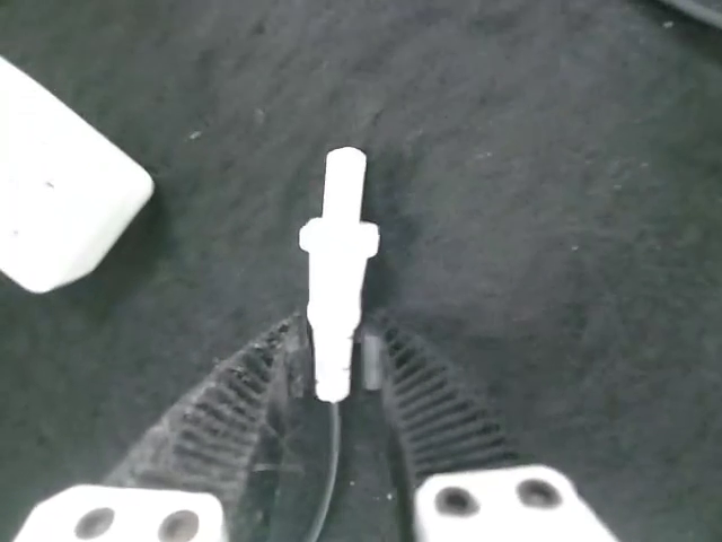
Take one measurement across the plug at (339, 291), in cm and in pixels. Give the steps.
Physical span ~ 5.6 cm
Edge pixels: (339, 149), (339, 401)
Span in pixels = 401 - 149 = 252 px
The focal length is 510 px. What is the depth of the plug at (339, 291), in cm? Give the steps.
Depth = focal length * physical span / span in pixels = 510 * 5.6 / 252 = 11.3 cm
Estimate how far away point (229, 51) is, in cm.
10.8
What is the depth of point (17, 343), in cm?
12.2
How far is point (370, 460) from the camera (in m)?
0.127
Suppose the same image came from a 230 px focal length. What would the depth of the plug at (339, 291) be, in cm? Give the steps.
Depth = focal length * physical span / span in pixels = 230 * 5.6 / 252 = 5.1 cm
